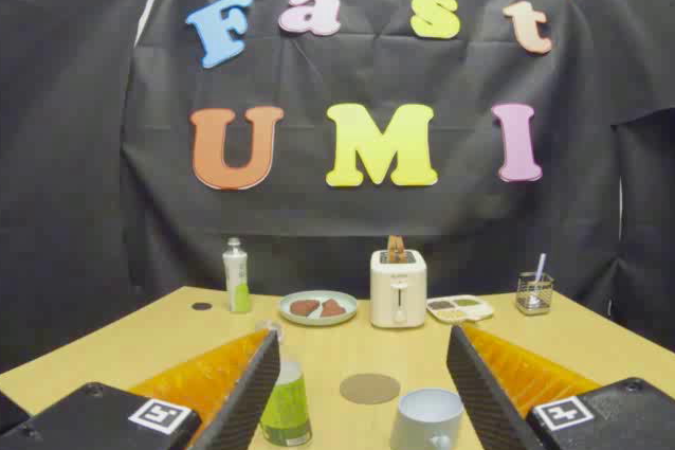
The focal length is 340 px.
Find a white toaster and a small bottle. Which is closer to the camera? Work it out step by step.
White toaster: at (398, 288), depth ≈ 69.7 cm
Small bottle: at (287, 407), depth ≈ 27.6 cm
Depths: 27.6 < 69.7
Answer: small bottle
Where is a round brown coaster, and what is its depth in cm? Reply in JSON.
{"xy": [369, 389], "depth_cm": 43.3}
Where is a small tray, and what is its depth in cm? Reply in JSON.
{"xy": [460, 309], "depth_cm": 76.3}
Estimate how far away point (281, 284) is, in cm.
100.6
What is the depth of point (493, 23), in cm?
108.4
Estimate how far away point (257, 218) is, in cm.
101.9
